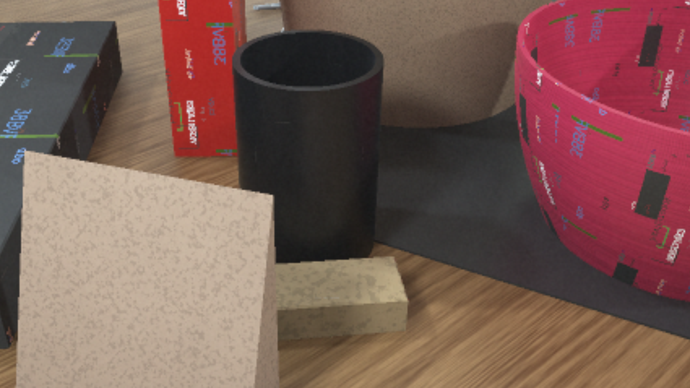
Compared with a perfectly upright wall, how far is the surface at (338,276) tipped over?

90°.

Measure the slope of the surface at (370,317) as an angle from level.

90°.

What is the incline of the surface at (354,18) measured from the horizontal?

82°.

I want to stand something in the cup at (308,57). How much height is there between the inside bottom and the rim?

8.4 centimeters.

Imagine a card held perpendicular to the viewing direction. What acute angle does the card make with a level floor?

56°.

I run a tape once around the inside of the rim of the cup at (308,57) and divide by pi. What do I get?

5.3 centimeters.

